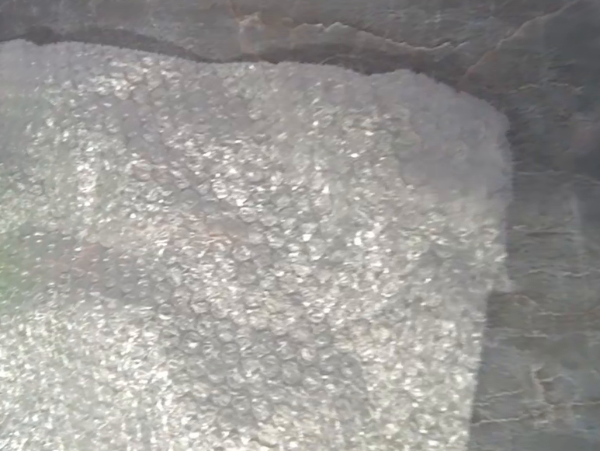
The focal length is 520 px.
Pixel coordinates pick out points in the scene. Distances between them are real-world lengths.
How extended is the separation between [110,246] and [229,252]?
68 millimetres

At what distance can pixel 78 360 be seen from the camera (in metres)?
0.269

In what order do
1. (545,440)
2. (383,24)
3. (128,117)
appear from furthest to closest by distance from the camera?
1. (128,117)
2. (383,24)
3. (545,440)

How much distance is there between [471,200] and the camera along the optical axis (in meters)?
0.241

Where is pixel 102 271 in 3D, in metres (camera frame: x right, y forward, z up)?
(-0.108, 0.271, -0.023)

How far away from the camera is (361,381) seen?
24.3 cm

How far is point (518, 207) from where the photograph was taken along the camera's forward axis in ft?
0.781

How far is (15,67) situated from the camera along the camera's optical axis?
29.1 cm

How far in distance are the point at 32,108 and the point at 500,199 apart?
0.814 feet

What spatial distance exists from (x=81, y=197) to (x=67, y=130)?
38 mm

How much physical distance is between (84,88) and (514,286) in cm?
23.3

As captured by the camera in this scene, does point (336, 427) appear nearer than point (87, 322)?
Yes

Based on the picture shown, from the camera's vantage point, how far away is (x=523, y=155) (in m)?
0.239

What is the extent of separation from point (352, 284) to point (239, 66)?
114mm

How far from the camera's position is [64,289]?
10.79 inches

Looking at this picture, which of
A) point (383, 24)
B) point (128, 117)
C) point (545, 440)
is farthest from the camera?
point (128, 117)

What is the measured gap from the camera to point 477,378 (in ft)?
0.770

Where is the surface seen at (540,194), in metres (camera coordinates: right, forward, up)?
(0.095, 0.237, 0.011)

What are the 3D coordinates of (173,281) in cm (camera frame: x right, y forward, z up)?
(-6.6, 26.3, -2.7)

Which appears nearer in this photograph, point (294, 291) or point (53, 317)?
point (294, 291)

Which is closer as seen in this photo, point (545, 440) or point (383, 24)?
point (545, 440)

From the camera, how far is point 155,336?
0.262 metres

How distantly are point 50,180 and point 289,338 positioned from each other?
0.159 meters
